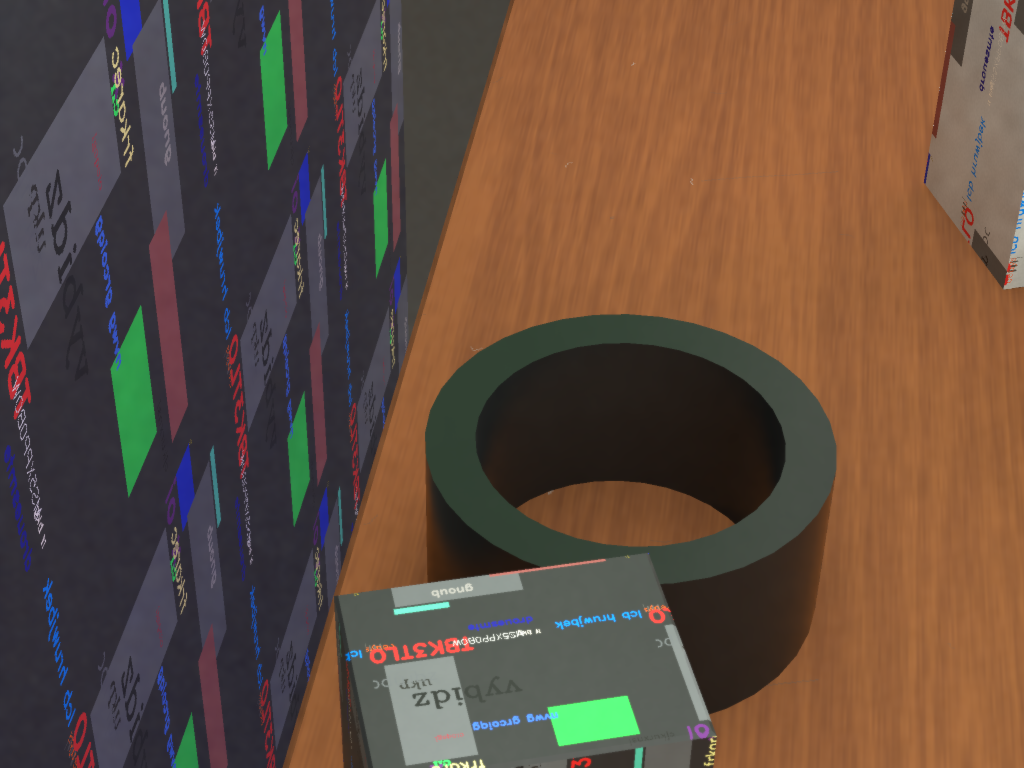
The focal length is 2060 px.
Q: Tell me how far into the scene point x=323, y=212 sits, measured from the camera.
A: 1521 millimeters
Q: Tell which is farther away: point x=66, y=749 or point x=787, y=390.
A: point x=66, y=749
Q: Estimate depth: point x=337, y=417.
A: 1661 millimeters
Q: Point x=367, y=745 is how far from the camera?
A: 390 millimeters
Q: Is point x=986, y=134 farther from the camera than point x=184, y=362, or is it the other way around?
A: point x=184, y=362
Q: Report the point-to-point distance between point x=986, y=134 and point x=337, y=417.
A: 1075 millimeters
